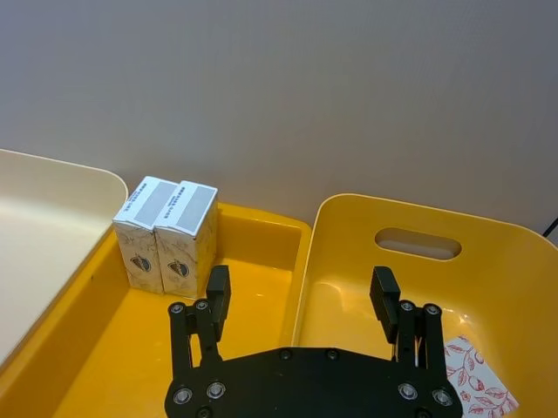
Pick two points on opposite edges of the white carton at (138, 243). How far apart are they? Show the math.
Real size ≈ 11.0 cm
Edges: (133, 287), (148, 177)
Apparent size = √((148 − 133)² + (287 − 177)²) = 111 px
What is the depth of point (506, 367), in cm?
30.6
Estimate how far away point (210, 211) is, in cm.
30.0
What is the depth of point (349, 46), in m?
0.229
